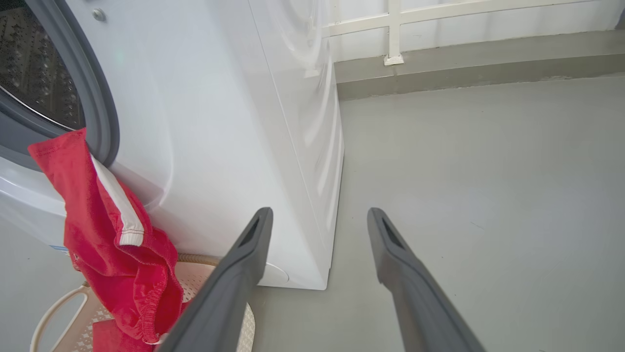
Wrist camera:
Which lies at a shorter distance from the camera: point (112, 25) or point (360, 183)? Point (112, 25)
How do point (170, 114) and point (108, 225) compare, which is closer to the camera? Point (170, 114)
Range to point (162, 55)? 0.162 m
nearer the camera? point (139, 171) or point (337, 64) Point (139, 171)
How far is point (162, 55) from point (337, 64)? 0.956 m
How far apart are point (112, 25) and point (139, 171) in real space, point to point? 0.169 m
